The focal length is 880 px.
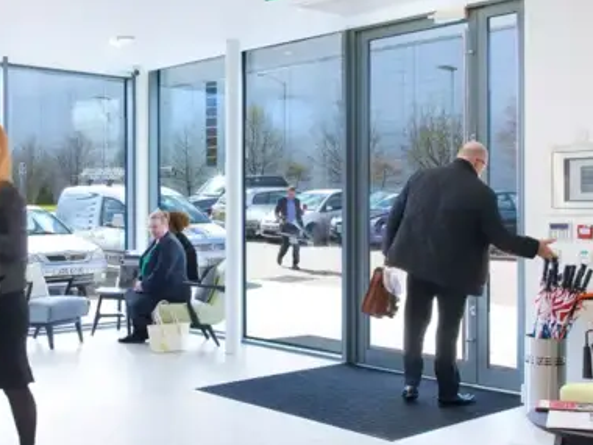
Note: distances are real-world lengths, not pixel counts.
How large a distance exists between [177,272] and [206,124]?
1.84 meters

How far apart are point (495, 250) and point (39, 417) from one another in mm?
3340

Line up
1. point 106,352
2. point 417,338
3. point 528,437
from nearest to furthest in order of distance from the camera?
1. point 528,437
2. point 417,338
3. point 106,352

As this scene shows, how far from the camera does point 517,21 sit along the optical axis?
6.10 m

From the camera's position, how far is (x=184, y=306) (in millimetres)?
7796

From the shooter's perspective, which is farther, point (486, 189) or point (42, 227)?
point (42, 227)

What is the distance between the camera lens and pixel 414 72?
6.74m

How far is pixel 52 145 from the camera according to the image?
8.70 meters

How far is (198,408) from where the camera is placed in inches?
212

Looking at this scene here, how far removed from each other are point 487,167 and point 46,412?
3.41 metres

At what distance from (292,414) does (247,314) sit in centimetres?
309

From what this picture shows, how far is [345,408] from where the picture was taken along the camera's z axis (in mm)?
5486

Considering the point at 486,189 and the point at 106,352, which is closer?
the point at 486,189

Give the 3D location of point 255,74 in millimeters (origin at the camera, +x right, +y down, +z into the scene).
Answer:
(-385, -1367, 8125)

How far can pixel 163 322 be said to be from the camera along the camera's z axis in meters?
7.59

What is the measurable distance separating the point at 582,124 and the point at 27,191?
533 cm

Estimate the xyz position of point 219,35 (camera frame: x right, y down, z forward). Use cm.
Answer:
(-64, -155, 727)

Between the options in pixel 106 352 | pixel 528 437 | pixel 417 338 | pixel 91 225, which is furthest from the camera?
pixel 91 225

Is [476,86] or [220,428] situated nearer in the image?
[220,428]

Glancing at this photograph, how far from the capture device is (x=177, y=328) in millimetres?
7475

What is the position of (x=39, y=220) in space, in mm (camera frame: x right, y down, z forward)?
(-2570, -16, 8626)

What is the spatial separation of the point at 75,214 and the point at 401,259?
4396mm

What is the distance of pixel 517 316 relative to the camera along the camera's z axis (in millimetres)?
6106
